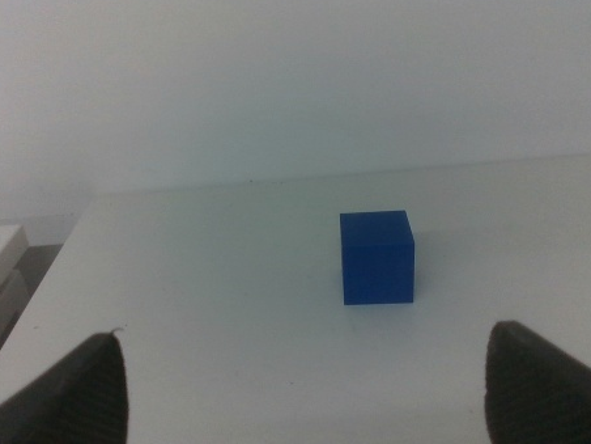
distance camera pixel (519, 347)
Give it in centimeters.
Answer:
I'd estimate 10 cm.
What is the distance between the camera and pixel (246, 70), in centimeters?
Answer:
Depth: 58 cm.
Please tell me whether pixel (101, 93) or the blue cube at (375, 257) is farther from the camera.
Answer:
Pixel (101, 93) is further away.
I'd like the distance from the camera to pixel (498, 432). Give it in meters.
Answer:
I'd say 0.11 m.
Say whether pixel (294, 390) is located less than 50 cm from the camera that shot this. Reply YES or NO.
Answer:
YES.
